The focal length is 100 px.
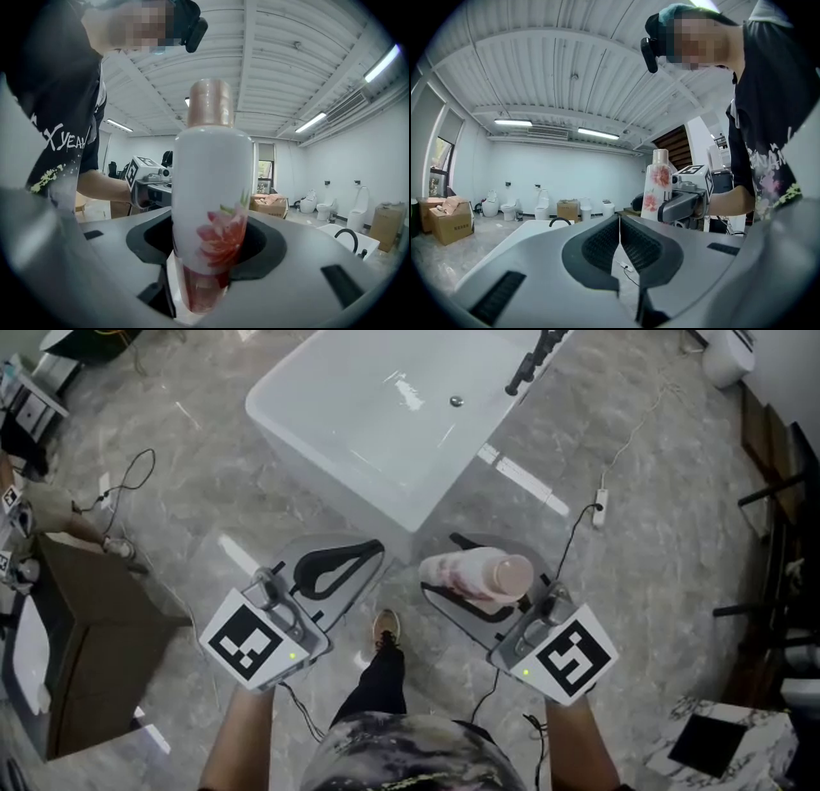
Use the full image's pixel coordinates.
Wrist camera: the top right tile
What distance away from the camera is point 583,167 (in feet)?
12.791

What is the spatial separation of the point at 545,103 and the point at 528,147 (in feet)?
7.403

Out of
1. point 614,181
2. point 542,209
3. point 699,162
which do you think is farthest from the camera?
point 614,181

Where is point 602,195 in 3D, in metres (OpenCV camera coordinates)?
(-0.542, 1.314, 3.953)

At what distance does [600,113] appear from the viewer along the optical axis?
2557 mm

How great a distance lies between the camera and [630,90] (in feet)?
5.877

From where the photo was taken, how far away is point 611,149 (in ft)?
13.474

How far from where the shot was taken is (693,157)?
2.095m

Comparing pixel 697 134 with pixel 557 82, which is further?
pixel 697 134

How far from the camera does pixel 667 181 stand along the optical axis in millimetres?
146

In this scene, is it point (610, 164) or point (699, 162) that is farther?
point (610, 164)

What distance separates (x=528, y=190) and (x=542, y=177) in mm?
722

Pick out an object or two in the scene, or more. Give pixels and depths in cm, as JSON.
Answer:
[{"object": "bottle", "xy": [657, 183], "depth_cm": 14.7}]

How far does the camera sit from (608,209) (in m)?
3.357

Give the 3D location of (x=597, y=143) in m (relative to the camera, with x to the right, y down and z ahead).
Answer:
(-0.744, -0.842, 4.077)

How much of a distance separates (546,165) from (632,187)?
383.0 centimetres

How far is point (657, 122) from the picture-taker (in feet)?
9.414

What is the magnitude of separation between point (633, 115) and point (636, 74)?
1.248 metres
